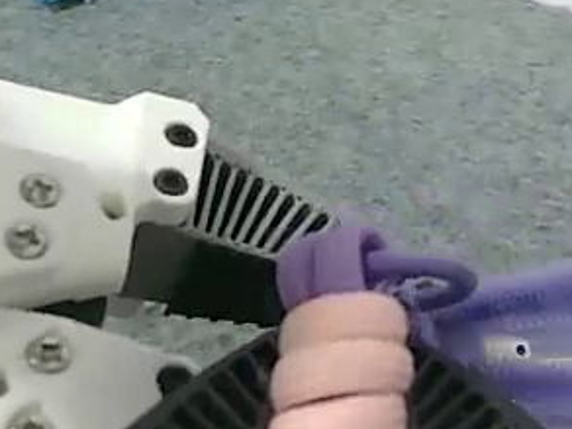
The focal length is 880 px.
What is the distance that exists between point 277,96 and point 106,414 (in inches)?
14.92

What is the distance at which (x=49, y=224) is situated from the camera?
0.441 ft

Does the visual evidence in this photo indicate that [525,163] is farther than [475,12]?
No

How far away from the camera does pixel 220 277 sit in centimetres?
15.4

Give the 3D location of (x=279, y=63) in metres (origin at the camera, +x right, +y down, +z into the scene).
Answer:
(-0.004, -0.089, 0.520)

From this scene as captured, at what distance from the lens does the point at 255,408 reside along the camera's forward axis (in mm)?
109

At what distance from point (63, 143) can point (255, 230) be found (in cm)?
3.5

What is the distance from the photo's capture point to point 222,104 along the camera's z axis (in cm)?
49.2

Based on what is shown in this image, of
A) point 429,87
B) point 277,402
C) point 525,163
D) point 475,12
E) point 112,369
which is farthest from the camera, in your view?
point 475,12

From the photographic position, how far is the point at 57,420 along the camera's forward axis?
122 mm

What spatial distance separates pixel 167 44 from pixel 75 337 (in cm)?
43.2

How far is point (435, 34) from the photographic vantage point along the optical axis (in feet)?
1.753

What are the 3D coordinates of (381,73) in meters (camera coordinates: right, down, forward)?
(0.054, -0.082, 0.506)

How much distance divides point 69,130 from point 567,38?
43.9 centimetres

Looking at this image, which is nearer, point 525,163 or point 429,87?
point 525,163

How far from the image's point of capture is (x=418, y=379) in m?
0.115

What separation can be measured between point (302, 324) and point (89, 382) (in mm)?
33

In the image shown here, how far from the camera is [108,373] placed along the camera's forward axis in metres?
0.130

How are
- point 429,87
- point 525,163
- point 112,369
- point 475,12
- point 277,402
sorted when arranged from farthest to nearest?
point 475,12 > point 429,87 > point 525,163 > point 112,369 > point 277,402

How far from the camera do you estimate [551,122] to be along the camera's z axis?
459 mm

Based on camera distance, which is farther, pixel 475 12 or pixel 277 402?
pixel 475 12

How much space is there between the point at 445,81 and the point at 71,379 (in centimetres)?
39.9

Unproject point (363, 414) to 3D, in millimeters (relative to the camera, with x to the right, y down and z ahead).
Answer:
(9, 24, 107)
